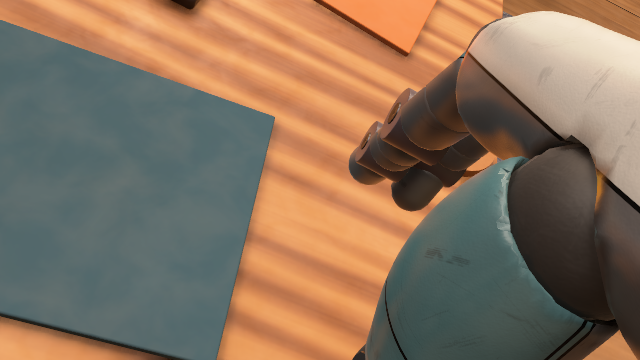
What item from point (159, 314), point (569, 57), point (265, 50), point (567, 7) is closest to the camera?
point (569, 57)

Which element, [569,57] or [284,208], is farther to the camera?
[284,208]

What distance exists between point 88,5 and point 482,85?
1.723 ft

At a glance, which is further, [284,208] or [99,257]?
[284,208]

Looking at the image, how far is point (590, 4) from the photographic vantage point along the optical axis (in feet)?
6.88

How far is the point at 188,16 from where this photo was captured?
601 mm

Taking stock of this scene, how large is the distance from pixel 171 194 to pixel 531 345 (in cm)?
40.6

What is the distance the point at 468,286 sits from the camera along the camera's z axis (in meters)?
0.10

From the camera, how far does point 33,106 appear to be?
46.8 cm

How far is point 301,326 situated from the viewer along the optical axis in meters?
0.45

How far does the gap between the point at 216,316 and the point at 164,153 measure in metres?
0.15

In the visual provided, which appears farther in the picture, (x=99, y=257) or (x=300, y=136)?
(x=300, y=136)

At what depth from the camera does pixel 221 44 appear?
596mm

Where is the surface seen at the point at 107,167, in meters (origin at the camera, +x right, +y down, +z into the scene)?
(-0.172, -0.010, 0.461)

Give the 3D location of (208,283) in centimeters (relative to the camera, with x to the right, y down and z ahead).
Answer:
(-8.6, 8.0, 43.8)

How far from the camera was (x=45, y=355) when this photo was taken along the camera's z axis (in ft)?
1.24

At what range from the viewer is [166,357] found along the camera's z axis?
0.40m

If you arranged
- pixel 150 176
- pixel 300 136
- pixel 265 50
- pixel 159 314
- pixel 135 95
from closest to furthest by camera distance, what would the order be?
1. pixel 159 314
2. pixel 150 176
3. pixel 135 95
4. pixel 300 136
5. pixel 265 50

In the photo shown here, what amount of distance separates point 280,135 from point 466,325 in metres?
0.47

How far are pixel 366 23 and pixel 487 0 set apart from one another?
257 mm

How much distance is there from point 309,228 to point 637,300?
0.44 m

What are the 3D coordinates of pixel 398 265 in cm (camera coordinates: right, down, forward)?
(1.6, 1.7, 11.3)

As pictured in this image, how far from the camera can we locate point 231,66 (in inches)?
22.99
